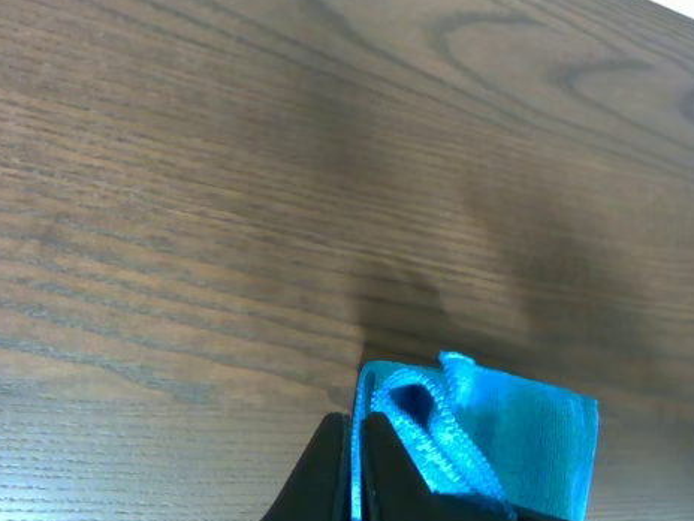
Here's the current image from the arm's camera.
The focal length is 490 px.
The point at (x=23, y=223) has a depth from the camera of 22.6 centimeters.
Of the point at (x=576, y=26) and the point at (x=72, y=446), the one with the larger depth is the point at (x=576, y=26).
The vector from the point at (x=23, y=223) to the point at (x=63, y=65) has a length of 8.4 centimeters.
